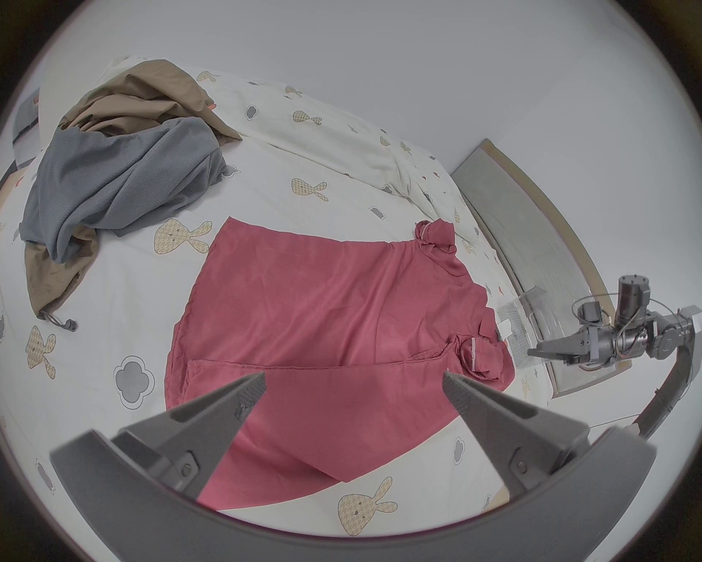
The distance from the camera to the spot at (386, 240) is 0.397 metres.
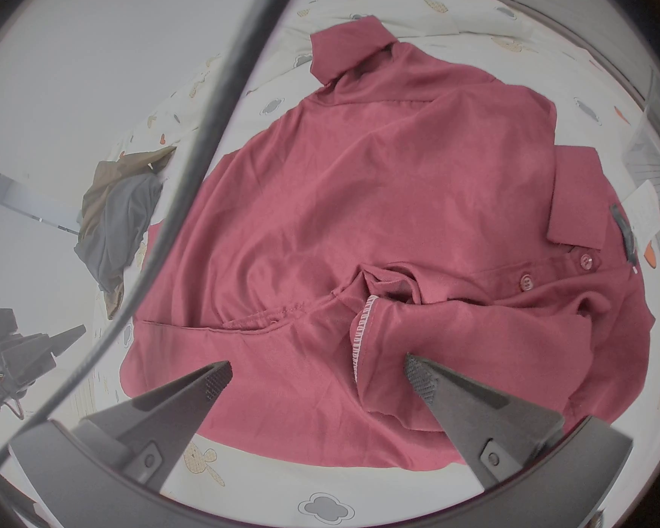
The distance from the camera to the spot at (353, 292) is 0.127 metres.
